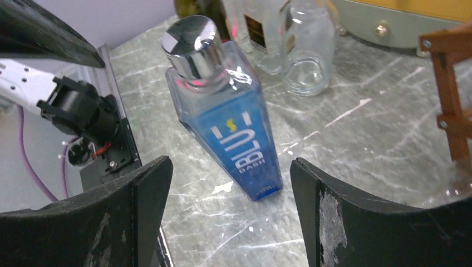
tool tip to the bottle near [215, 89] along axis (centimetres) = 4.0
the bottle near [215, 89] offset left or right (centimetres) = 1.0 to the left
